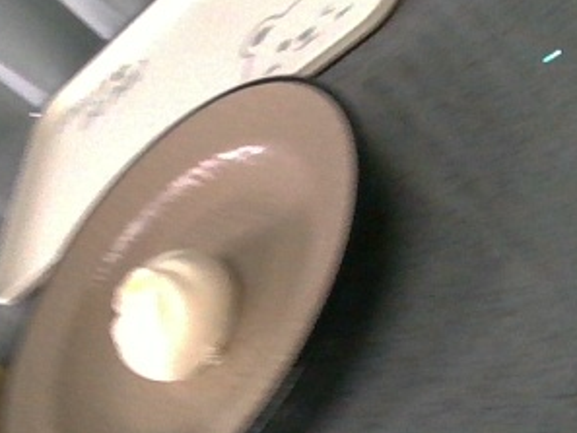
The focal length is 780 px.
Prompt: What's the range from the camera to the point at (502,387)?
Response: ~251 mm

Prompt: the camera and the point at (105,115) less than 1000 mm apart? Write 1 for yes and 0 for no.
Response: 1

Prompt: Distance of the point at (135,117) relative to the point at (319,268)?
Response: ~363 mm

Prompt: Pick the nearer of the point at (187,334) and the point at (121,230).
Response: the point at (187,334)

